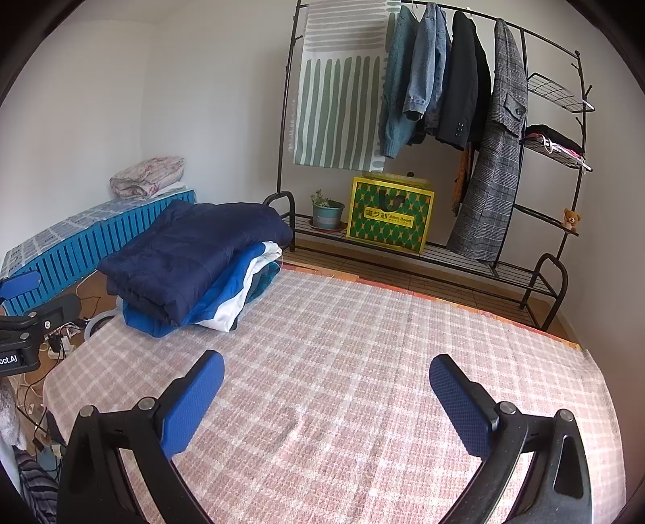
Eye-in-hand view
Work out how far the black clothes rack at column 536, row 262 is from the camera's viewpoint.
[A] 104.7cm [B] 71.1cm
[A]
What distance is there between the potted plant at column 326, row 210 and the green-yellow box at column 389, row 217?
[A] 84.1cm [B] 49.4cm [C] 29.0cm
[C]
Quick one: the striped cloth at column 343, row 100 or the point at column 284, row 400, which is farther out from the camera?
[A] the striped cloth at column 343, row 100 [B] the point at column 284, row 400
[A]
